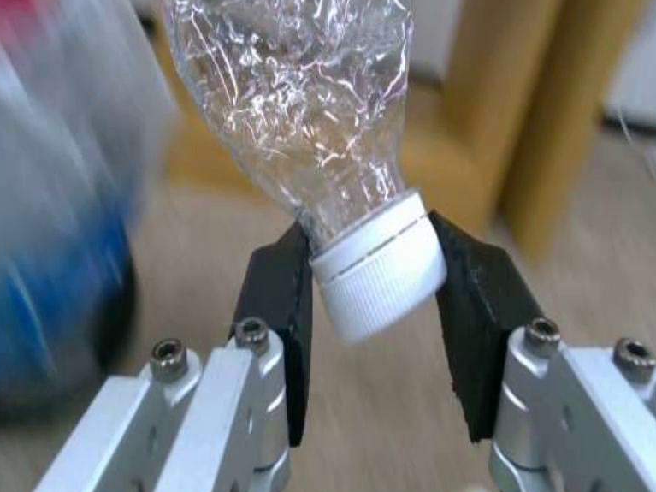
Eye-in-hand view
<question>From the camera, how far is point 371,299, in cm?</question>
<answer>about 11.1 cm</answer>
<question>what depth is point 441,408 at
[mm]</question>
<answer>about 551 mm</answer>
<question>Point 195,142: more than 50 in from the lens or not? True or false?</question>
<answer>false</answer>
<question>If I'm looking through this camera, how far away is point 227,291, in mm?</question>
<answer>about 605 mm</answer>
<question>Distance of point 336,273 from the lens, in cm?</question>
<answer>about 11.2 cm</answer>
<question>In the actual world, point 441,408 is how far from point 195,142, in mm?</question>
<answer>about 520 mm</answer>
